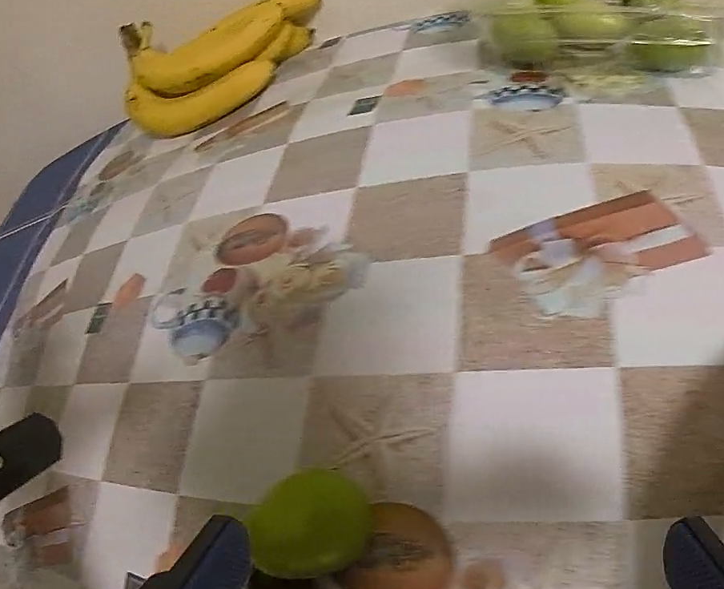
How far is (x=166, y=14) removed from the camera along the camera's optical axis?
467 millimetres

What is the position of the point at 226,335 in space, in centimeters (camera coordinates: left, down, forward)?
(7.6, 2.0, 26.5)

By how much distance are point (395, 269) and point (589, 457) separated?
0.13m

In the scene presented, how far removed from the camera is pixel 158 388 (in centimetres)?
26.4

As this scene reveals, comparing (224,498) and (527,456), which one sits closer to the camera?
(527,456)

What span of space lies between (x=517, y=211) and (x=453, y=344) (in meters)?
0.08

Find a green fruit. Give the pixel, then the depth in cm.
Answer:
[310,522], 14.5 cm

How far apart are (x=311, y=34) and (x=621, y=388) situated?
46.2 cm

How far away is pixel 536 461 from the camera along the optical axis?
0.547 feet

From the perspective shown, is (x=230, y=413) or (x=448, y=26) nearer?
(x=230, y=413)

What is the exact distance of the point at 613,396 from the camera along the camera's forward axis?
16.9cm

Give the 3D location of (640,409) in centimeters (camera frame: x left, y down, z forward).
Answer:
(-10.6, 4.2, 16.2)

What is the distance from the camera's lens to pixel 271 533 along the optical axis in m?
0.14

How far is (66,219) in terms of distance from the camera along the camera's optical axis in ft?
1.55

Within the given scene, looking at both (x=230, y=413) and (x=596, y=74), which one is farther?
(x=596, y=74)

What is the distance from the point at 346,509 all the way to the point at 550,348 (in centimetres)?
10.5

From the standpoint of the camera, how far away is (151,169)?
0.44 metres

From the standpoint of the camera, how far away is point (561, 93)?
11.41 inches
